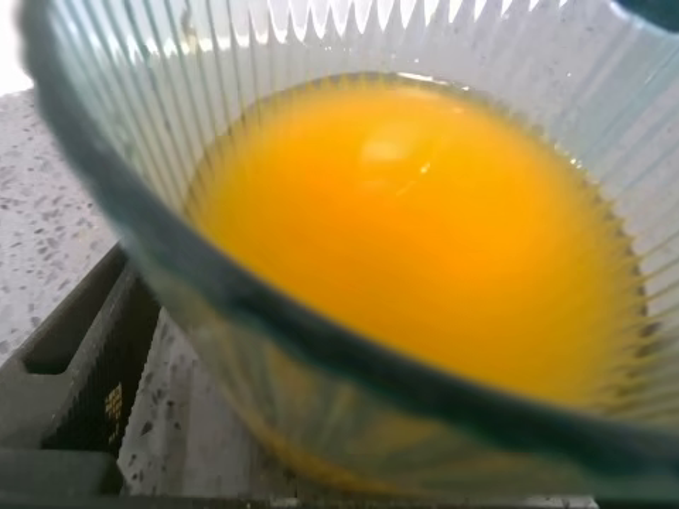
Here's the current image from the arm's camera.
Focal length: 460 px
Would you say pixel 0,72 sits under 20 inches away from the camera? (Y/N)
Y.
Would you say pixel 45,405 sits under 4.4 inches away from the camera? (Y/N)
Y.
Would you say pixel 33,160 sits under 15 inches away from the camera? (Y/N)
Y.
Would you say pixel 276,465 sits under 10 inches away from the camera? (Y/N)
Y.
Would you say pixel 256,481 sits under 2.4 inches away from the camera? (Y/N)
N.
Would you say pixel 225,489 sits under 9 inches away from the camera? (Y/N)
Y.
